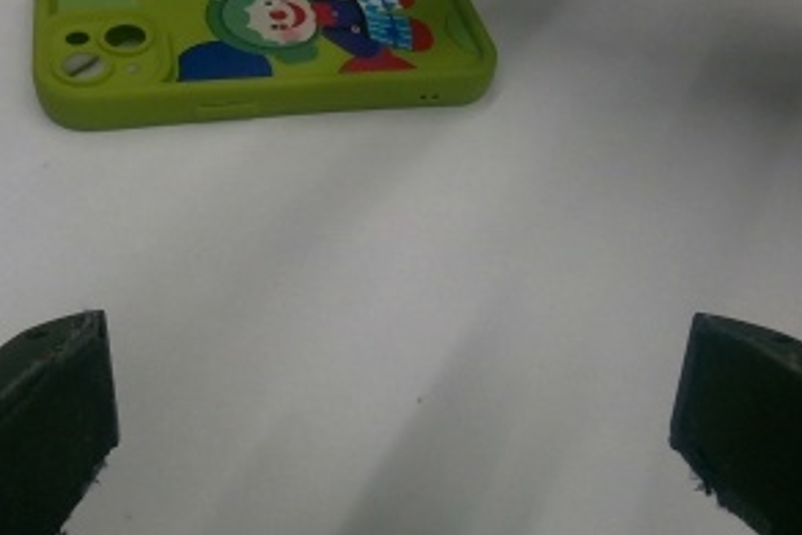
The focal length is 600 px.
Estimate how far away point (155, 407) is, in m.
0.137
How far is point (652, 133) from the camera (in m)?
0.210
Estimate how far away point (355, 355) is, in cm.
15.1
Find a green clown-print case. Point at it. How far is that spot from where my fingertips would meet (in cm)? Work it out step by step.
Where the fingertips would meet: pixel (394, 330), depth ≈ 11.2 cm
Green clown-print case: pixel (168, 42), depth ≈ 18.5 cm
Ahead = object depth - fingertip depth = 18.5 - 11.2 = 7.3 cm
Right of the fingertips ≈ -6.3 cm
Down from the fingertips ≈ -8.5 cm
Distance = √(ahead² + right² + down²) = √(7.3² + (-6.3)² + (-8.5)²) = 12.9 cm
